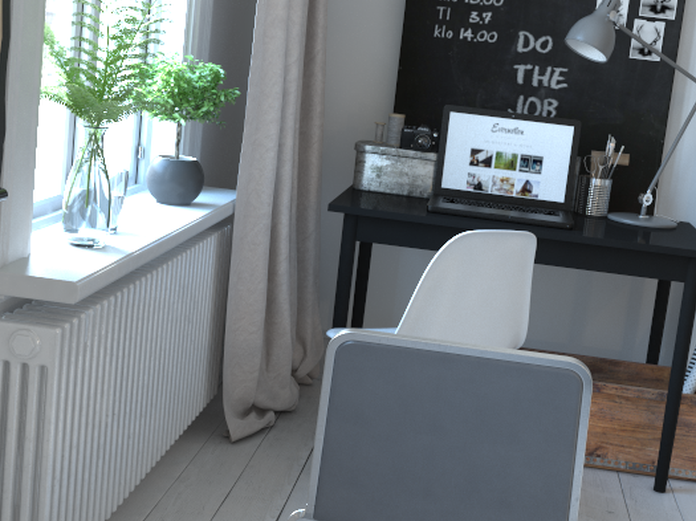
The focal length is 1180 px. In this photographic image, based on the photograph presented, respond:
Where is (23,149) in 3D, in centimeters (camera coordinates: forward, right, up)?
(227, -62, 21)

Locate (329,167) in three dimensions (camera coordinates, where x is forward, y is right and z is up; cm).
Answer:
(425, -7, 34)

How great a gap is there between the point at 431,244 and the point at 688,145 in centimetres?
115

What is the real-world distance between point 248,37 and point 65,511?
2152 mm

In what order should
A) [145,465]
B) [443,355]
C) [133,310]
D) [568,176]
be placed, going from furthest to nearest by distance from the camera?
[568,176], [145,465], [133,310], [443,355]

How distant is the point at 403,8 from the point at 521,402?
252 cm

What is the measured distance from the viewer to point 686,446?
364cm

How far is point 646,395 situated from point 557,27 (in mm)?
1301

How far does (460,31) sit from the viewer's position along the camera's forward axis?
4.05 metres

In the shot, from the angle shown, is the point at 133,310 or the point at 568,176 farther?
the point at 568,176

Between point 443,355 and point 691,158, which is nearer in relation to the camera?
point 443,355

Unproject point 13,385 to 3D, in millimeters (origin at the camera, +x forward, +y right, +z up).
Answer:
(2269, -631, -236)

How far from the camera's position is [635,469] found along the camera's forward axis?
145 inches

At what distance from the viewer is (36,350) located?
224 centimetres

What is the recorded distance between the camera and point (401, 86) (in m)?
4.11

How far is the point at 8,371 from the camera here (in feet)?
7.59

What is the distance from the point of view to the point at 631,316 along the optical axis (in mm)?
4192

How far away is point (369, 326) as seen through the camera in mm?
4332

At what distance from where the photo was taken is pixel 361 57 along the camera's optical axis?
4168 mm

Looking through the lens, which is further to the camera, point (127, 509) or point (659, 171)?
point (659, 171)

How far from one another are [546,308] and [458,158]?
76 centimetres

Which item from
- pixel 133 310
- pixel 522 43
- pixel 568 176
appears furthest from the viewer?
pixel 522 43

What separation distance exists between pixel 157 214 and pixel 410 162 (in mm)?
1086
